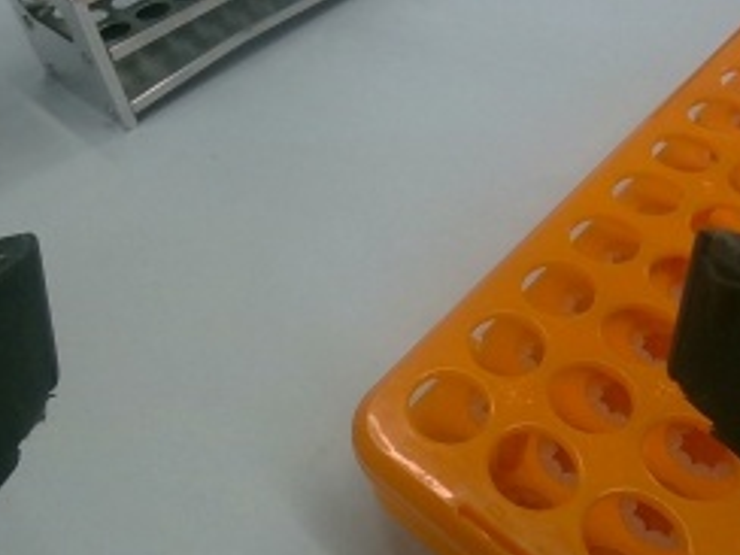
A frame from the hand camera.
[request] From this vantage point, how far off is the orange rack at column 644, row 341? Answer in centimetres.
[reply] Approx. 16.5 centimetres
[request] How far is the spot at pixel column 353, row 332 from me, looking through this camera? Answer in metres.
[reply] Approx. 0.231 metres
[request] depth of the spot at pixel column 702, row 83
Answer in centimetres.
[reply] Approx. 22.4 centimetres
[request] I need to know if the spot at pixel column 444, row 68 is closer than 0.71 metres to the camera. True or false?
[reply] True
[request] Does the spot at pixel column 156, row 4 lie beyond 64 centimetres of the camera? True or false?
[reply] False
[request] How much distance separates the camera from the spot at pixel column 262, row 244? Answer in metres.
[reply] Approx. 0.264 metres
